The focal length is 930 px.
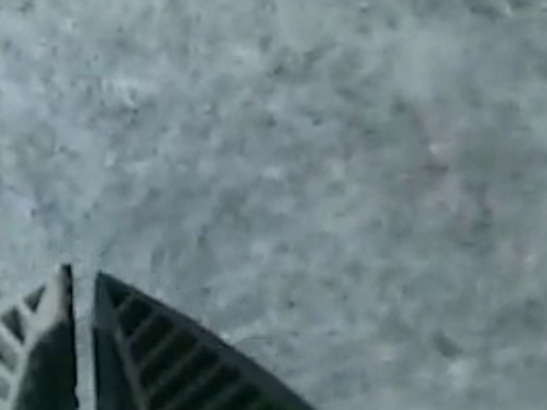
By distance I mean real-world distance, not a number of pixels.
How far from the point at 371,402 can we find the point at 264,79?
49mm

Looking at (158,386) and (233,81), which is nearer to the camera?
(158,386)

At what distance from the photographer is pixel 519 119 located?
0.139 m

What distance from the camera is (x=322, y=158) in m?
0.134

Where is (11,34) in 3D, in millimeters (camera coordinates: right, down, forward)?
(-35, -23, 124)

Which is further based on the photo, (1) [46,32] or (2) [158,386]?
(1) [46,32]

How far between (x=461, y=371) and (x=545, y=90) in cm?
4.3

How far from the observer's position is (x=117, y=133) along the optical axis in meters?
0.128

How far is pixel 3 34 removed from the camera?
4.86 inches

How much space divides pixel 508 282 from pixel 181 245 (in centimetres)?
4.8

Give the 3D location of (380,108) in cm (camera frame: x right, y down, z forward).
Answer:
(1.5, -1.4, 13.5)

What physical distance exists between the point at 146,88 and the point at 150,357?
40 mm

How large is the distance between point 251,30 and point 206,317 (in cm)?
4.1

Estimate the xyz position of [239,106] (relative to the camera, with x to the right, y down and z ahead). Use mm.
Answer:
(-5, -14, 131)

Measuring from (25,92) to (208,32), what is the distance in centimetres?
2.7

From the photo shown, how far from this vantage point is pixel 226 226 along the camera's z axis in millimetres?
132

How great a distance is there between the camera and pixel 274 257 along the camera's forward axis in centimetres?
13.4

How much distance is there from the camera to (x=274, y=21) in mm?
131

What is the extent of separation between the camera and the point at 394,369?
5.45 inches

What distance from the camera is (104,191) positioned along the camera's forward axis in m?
0.128
